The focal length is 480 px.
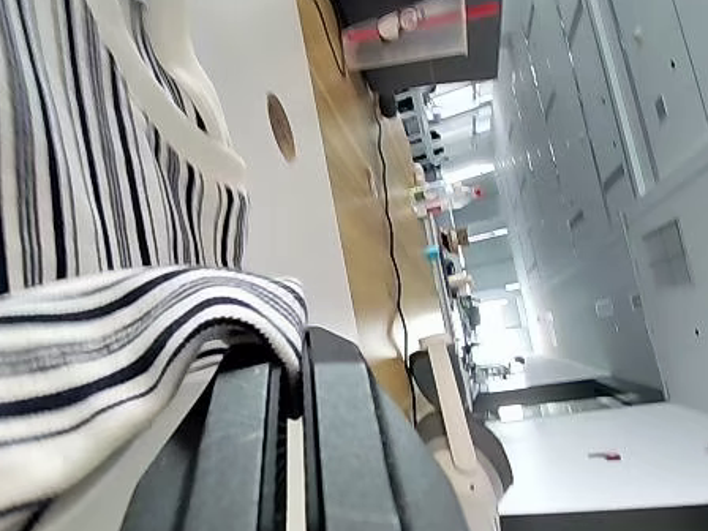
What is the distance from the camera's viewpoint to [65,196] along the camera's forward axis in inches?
5.05

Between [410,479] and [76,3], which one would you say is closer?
[410,479]

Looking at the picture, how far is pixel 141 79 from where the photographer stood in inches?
6.95

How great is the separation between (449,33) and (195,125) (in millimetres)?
618

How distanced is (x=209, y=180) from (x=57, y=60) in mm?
75

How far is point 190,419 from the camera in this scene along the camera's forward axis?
6.6cm

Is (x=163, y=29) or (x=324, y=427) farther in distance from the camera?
(x=163, y=29)

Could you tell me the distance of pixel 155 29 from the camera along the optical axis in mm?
195

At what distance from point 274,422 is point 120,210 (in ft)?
0.373

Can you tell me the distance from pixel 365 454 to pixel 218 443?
0.020 m

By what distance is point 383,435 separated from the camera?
0.065m

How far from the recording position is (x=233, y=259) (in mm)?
215

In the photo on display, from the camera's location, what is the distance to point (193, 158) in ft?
0.651

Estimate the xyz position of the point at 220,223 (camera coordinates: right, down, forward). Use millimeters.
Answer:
(-59, -19, 210)

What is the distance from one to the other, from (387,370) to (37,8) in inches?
17.40

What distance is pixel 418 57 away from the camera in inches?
29.29

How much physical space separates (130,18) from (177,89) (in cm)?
2.9

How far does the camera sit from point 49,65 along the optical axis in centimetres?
13.6

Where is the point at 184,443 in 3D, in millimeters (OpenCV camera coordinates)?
(-24, 25, 62)

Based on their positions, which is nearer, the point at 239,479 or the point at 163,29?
the point at 239,479

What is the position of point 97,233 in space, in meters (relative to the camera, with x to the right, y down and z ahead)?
(-0.077, -0.010, 0.138)
